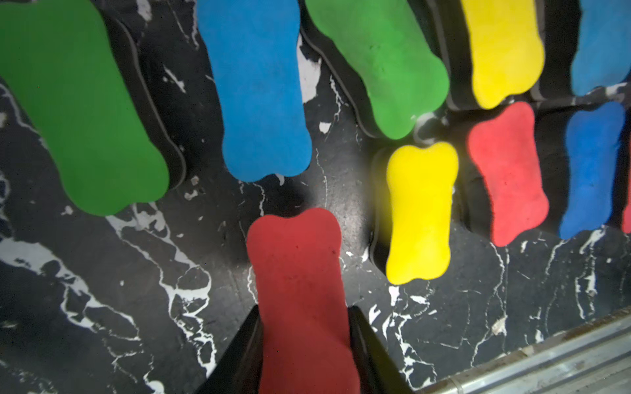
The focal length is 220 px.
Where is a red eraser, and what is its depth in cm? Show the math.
Position in the image: (294, 331)
Endpoints: (259, 307), (344, 300)
Apparent span = sqrt((344 - 259)**2 + (307 - 300)**2) = 85 px
True span ~ 3.2 cm
Distance = focal length * true span / apparent span = 220 * 3.2 / 85 = 8.3 cm
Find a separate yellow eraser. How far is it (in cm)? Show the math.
Position in the image: (421, 173)
Endpoints: (421, 278), (422, 148)
Apparent span = sqrt((422 - 421)**2 + (278 - 148)**2) = 130 px
True span ~ 6.7 cm
Distance = focal length * true span / apparent span = 220 * 6.7 / 130 = 11.3 cm
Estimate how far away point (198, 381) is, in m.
0.138
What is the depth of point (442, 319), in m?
0.159
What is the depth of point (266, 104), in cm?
9.1
